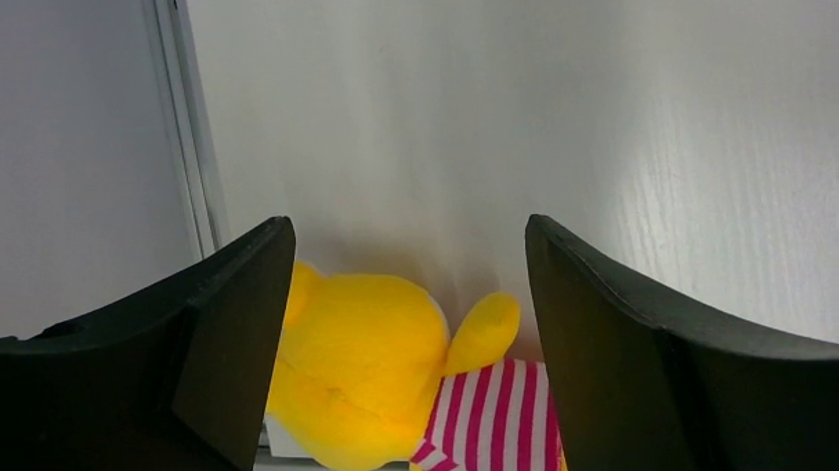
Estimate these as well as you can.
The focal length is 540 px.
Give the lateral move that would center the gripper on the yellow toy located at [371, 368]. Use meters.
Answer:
Left by 0.017 meters
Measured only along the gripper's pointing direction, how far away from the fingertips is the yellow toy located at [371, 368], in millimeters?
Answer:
11 millimeters
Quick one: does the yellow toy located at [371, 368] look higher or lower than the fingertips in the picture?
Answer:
Lower
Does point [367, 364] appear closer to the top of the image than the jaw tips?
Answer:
No
